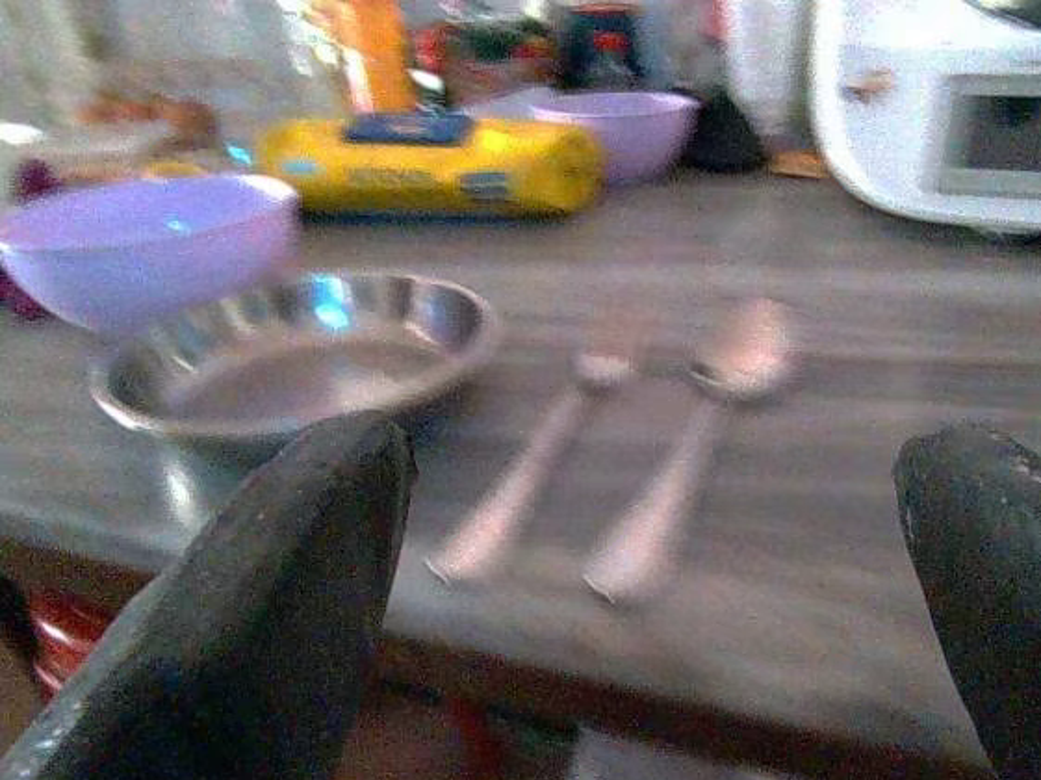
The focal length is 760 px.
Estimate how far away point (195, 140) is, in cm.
83.3
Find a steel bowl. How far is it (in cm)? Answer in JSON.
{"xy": [242, 370], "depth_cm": 30.1}
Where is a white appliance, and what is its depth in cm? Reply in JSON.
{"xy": [967, 116], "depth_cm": 43.7}
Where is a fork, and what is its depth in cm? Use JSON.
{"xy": [475, 548], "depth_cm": 22.3}
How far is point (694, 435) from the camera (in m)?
0.269
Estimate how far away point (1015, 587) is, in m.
0.072
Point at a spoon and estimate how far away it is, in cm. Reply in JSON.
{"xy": [748, 357], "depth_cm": 30.2}
